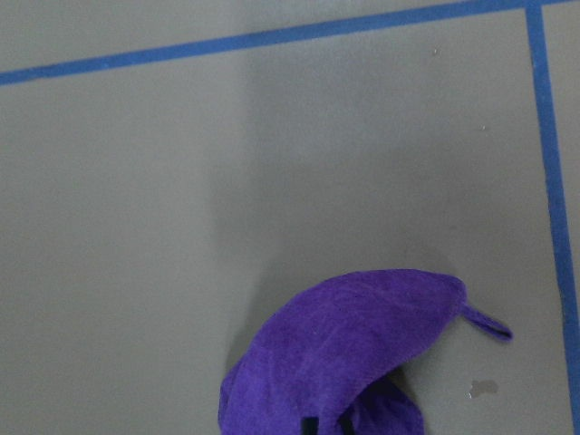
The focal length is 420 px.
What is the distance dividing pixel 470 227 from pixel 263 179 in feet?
0.45

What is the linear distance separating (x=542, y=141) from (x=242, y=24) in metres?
0.21

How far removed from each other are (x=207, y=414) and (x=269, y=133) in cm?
19.5

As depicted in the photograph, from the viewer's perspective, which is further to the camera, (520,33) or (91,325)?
(91,325)

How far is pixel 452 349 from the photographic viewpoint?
0.26 m

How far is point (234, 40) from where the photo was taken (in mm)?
290

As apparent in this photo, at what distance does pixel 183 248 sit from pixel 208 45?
0.468 ft

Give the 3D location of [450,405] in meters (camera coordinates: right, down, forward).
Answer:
(0.101, 0.119, 0.264)

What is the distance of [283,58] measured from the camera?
0.28 m

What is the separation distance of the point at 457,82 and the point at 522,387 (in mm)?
195

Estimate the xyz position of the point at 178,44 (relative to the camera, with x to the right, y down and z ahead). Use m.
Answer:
(-0.080, -0.121, 0.295)

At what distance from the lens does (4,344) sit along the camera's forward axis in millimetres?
305

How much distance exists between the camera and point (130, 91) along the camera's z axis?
0.30 meters

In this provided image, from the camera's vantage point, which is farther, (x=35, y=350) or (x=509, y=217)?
(x=35, y=350)

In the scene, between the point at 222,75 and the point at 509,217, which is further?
the point at 222,75

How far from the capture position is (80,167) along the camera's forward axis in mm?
302

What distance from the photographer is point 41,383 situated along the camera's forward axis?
300 mm

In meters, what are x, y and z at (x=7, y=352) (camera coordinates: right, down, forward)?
(-0.207, 0.100, 0.304)

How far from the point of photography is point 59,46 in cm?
30.8

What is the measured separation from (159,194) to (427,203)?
0.18 meters

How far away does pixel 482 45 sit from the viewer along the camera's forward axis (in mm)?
268
